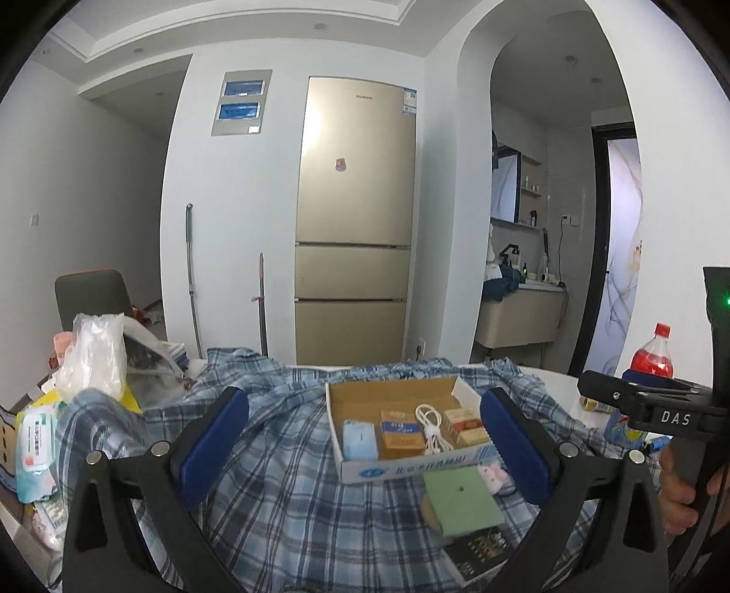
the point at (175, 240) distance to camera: 1.45 m
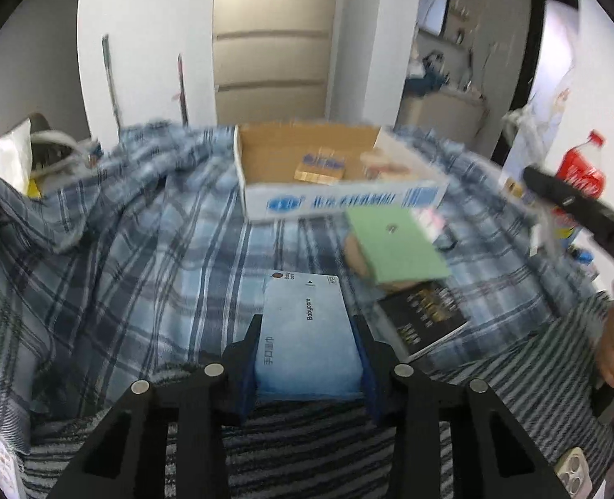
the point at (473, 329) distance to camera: 0.18 m
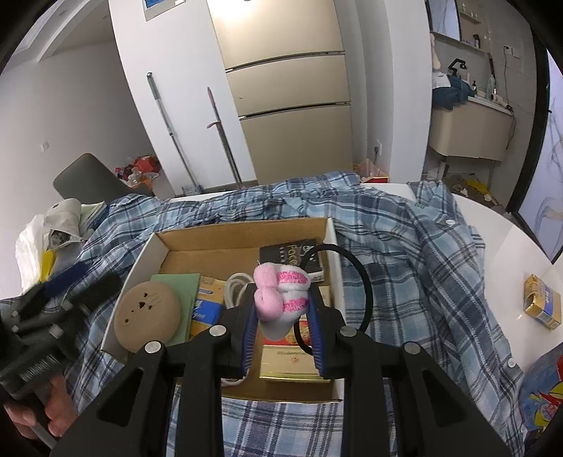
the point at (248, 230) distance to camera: 0.26 m
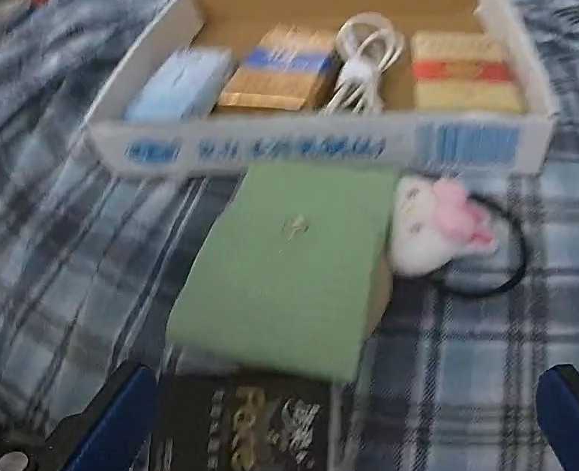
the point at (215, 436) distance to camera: 0.14 m
